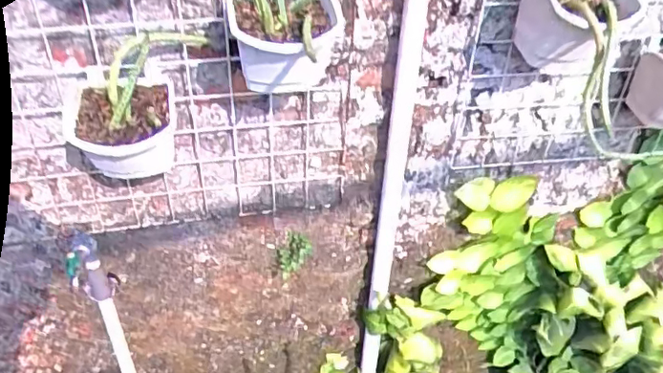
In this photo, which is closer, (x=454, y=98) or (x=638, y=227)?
(x=454, y=98)

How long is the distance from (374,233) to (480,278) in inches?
10.44

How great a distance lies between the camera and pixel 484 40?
902mm

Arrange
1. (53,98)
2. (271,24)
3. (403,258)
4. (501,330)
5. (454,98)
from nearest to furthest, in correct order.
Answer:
(271,24) → (53,98) → (454,98) → (403,258) → (501,330)

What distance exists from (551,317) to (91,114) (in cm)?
96.9

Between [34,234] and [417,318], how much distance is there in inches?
28.05

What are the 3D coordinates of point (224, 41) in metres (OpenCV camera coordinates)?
(-0.142, -0.191, 0.763)

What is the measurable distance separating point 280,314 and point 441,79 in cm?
54.4

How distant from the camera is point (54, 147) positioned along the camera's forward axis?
2.675 feet

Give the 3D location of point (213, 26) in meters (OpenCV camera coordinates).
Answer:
(-0.153, -0.208, 0.751)

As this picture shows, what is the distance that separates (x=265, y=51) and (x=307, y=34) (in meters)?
0.050

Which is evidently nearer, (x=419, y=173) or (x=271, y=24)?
(x=271, y=24)

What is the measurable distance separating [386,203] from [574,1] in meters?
0.443

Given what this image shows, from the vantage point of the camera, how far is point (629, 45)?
97.3 cm

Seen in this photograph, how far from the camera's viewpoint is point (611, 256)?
1.222 metres

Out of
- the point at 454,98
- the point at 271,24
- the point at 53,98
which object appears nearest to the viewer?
the point at 271,24

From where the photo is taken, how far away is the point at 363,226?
3.427 ft

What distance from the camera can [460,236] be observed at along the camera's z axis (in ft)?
3.610

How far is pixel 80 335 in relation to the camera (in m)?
1.062

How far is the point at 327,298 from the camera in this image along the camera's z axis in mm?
1121

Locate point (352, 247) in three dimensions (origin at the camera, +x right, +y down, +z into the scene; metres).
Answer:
(0.038, 0.112, 1.068)

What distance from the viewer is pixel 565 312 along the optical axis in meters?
1.172
